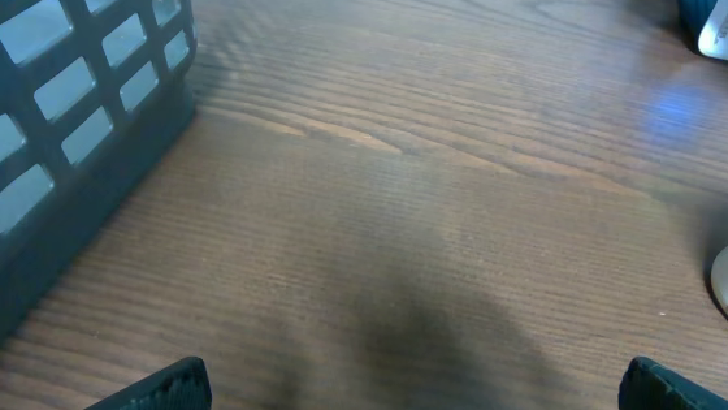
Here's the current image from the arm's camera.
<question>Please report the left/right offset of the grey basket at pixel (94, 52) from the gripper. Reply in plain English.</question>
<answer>Estimate: 0.120 meters left.</answer>
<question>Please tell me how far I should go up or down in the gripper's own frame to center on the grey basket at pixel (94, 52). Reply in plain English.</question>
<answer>A correction of 0.063 meters up.</answer>
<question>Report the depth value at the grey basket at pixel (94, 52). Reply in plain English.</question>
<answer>Roughly 0.158 meters.</answer>
